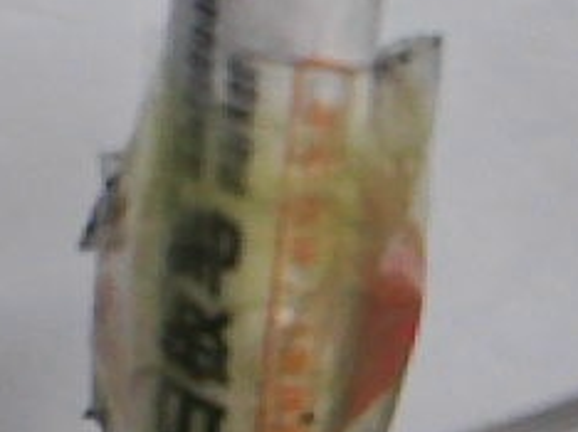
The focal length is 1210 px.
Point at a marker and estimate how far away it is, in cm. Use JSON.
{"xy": [255, 230], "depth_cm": 8.8}
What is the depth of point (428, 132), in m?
0.102
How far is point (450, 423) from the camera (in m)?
0.252
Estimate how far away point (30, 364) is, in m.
0.216
